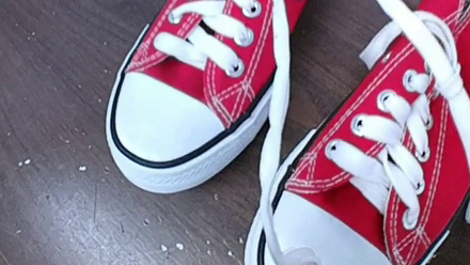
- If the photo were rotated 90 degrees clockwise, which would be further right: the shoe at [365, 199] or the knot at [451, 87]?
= the knot
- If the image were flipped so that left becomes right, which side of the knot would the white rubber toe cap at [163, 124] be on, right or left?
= right
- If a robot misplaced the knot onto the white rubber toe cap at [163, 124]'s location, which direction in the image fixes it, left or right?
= right
